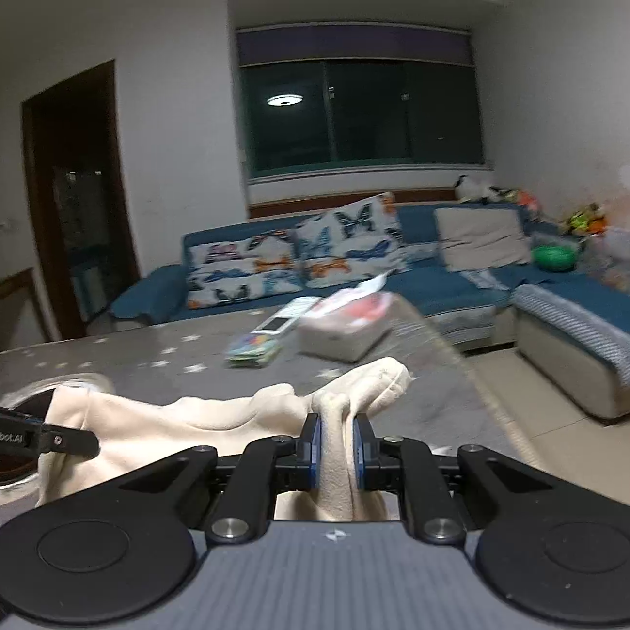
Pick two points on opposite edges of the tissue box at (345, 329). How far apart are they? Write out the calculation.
Real span ~ 7.2 cm
Edges: (344, 304), (347, 362)
Span in pixels = sqrt((347 - 344)**2 + (362 - 304)**2) = 58 px
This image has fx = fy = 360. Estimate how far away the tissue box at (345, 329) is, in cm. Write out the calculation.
Depth = focal length * real span / span in pixels = 360 * 7.2 / 58 = 44.7 cm
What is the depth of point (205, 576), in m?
0.04
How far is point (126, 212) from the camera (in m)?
1.95
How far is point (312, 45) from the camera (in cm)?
218.8
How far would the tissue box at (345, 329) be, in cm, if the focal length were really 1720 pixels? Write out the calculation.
Depth = focal length * real span / span in pixels = 1720 * 7.2 / 58 = 213.5 cm
